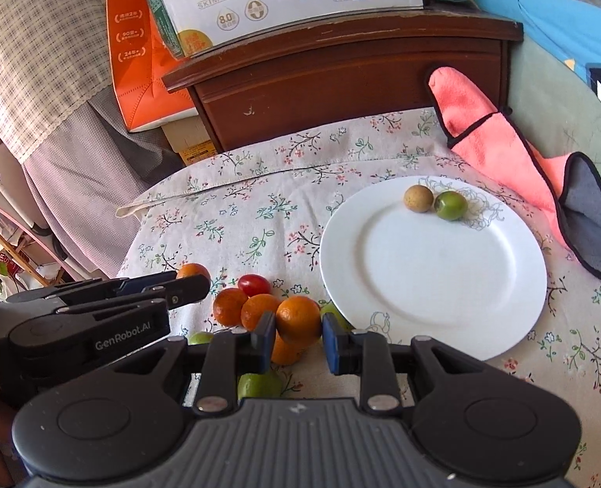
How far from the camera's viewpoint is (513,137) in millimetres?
262

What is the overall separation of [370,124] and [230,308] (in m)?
0.28

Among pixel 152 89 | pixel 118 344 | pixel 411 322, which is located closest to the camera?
pixel 118 344

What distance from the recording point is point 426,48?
0.28 m

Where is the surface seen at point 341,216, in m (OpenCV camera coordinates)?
(0.038, -0.025, 0.270)

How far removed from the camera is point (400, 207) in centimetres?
27.6

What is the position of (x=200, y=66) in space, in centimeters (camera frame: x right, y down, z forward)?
(-12.4, -22.3, 30.0)

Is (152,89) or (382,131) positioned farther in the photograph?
(152,89)

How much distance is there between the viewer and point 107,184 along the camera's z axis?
0.49m

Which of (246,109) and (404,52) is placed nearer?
(404,52)

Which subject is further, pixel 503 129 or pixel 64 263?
pixel 64 263

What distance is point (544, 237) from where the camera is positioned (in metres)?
0.22

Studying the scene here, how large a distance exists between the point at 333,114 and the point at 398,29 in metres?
0.15

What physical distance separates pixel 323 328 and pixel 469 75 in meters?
0.39

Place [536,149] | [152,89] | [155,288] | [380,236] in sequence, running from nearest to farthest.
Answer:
[155,288], [380,236], [536,149], [152,89]

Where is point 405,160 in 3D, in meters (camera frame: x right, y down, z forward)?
(0.134, -0.107, 0.344)

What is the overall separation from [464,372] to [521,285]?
179mm

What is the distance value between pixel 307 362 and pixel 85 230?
0.59 m

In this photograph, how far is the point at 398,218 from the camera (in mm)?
269

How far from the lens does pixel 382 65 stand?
308mm

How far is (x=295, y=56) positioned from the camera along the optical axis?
305 mm

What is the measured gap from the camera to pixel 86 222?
51.3 centimetres

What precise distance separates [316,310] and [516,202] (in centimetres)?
26.9
